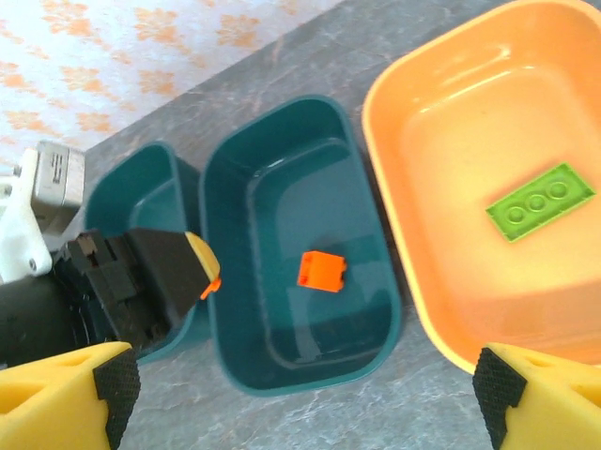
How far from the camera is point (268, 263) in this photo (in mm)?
380

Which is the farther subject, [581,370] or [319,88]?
[319,88]

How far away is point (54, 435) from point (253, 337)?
0.944 ft

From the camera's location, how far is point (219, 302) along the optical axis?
12.88 inches

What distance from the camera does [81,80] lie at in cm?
49.2

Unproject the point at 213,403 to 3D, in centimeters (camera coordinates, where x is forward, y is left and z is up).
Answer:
(37.3, 9.3, -18.6)

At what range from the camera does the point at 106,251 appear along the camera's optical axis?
7.30 inches

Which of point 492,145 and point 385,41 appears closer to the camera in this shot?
point 492,145

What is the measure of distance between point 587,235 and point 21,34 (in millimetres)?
596

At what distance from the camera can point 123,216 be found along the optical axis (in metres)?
0.496

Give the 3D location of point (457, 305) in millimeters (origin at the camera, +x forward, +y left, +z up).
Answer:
(282, -118, -64)

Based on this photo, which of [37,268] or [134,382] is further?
[37,268]

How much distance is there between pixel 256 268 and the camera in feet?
1.258

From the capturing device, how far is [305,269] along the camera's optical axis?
13.37 inches

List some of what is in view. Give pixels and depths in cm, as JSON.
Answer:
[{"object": "orange tub", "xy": [451, 141], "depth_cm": 31.7}, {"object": "small orange brick", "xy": [321, 270], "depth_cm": 32.0}]

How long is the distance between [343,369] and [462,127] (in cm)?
22.9

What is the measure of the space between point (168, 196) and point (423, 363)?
0.366 m

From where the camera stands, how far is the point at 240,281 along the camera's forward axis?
361 millimetres
